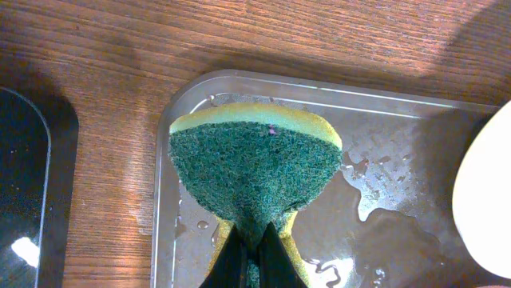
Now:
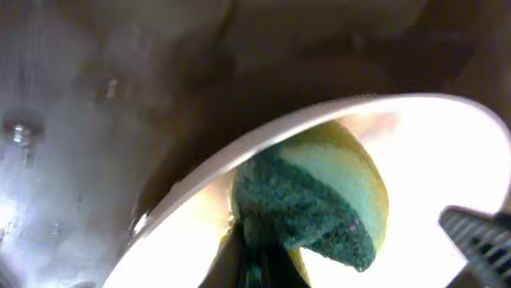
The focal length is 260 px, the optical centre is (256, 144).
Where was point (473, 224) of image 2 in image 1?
out of view
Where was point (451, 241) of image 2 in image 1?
out of view
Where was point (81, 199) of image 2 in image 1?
[209, 251]
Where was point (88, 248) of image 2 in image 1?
[202, 273]
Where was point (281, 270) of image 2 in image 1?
on the gripper
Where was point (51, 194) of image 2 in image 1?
[201, 246]
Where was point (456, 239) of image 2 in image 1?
out of view
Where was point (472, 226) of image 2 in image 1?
out of view
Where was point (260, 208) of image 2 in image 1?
moved
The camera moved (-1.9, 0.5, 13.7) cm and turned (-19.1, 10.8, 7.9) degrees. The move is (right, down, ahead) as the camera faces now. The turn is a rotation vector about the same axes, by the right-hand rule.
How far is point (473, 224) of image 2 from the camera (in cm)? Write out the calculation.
Same point in image 1: out of view, so can't triangulate
Depth by eye ~ 13.6 cm
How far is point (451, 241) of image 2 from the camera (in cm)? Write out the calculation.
Same point in image 1: out of view, so can't triangulate
Depth by eye ~ 14.6 cm
